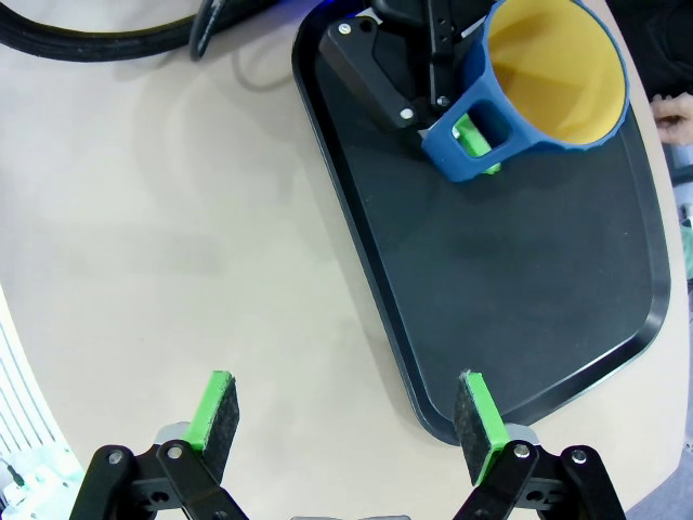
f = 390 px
**The long tray at (520, 326) and the mug at (552, 76): which one is nearer to the camera?
(1) the long tray (2) the mug**
(2)

**Which sits closer to the camera, the spot at (518, 198) or the spot at (550, 67), in this frame?
(1) the spot at (518, 198) (2) the spot at (550, 67)**
(2)

**depth of the spot at (316, 438)
(1) 182.1 cm (2) 95.9 cm (3) 26.6 cm (4) 50.6 cm**
(3)

